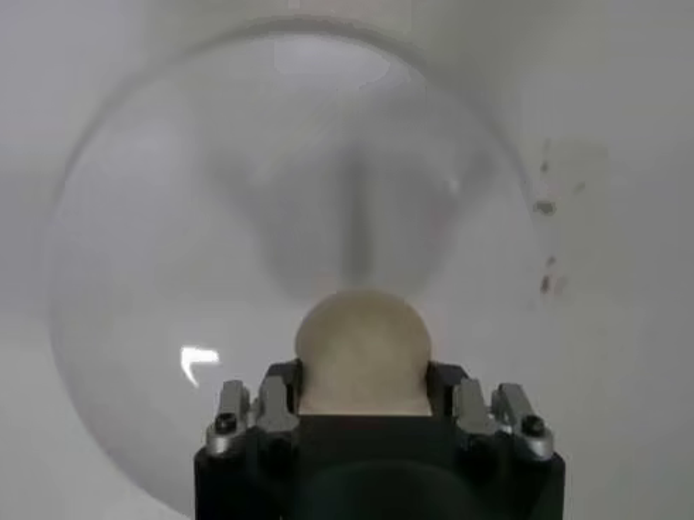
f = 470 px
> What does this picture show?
It shows a black and silver gripper with a smooth tan object between its jaws, over a pale circular dish on a whitish surface with a few dark specks.
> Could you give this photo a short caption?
A robot gripper holds a rounded beige object above a pale round dish.
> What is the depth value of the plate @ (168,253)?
around 299 mm
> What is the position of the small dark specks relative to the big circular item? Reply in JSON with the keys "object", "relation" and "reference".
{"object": "small dark specks", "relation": "next to", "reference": "round dish"}
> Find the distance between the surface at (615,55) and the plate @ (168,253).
around 351 mm
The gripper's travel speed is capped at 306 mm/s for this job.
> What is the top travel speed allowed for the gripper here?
The gripper's travel speed is capped at 306 mm/s.
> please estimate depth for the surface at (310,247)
around 314 mm
